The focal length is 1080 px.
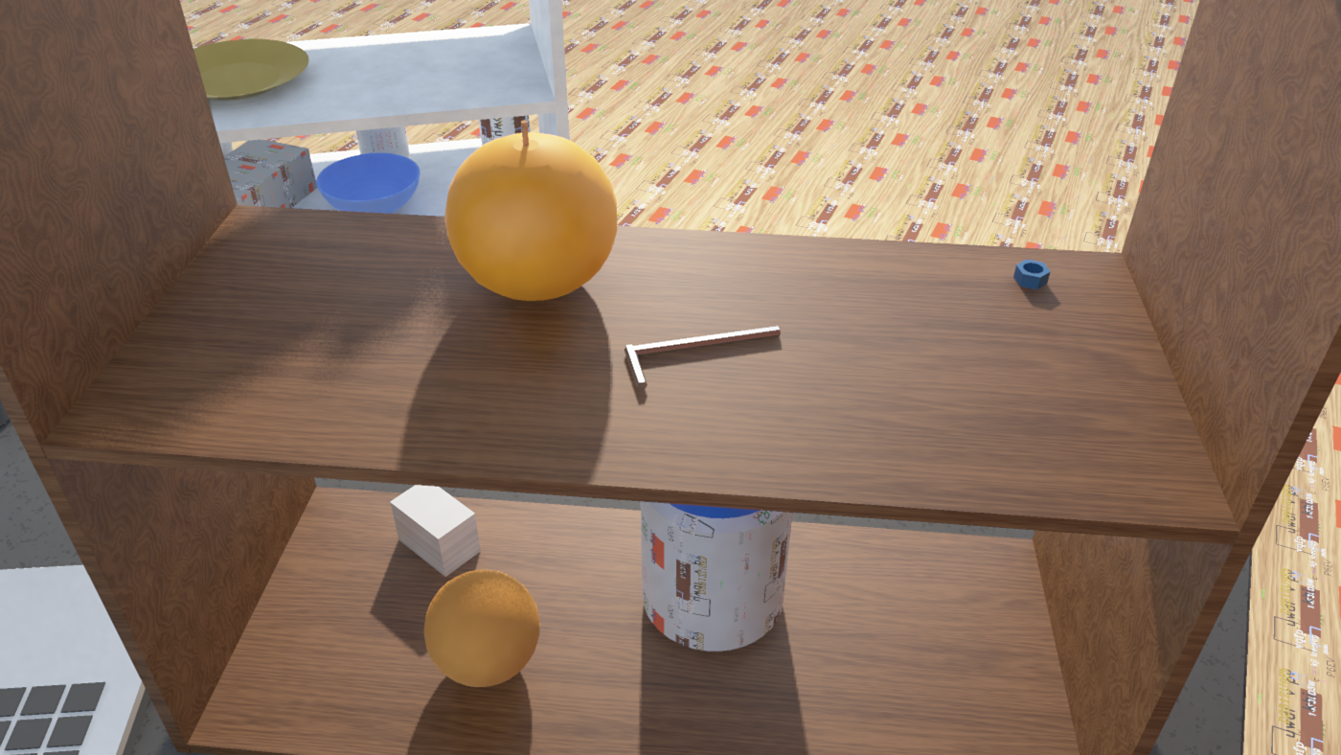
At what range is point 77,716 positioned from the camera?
0.52 metres

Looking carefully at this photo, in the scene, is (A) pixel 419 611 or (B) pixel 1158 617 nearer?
(B) pixel 1158 617

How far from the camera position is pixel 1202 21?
424 mm

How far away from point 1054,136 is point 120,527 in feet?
9.61

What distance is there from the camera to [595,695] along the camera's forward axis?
1.772ft

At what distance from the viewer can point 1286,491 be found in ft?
6.25

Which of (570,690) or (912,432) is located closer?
(912,432)

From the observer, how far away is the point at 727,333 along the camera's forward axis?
1.458 ft

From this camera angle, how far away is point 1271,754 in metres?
1.50

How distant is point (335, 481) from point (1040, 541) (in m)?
0.42

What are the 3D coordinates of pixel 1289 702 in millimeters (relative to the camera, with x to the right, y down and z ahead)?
(898, 472, 1568)

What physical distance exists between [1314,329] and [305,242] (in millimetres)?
410

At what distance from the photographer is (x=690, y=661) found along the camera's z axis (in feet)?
1.82

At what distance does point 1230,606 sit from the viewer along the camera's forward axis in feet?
1.95

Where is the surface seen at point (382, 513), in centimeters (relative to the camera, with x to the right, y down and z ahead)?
(-17.0, 8.0, 63.7)

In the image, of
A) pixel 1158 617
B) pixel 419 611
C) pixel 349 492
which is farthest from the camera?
pixel 349 492

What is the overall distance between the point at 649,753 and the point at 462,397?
20.9 centimetres
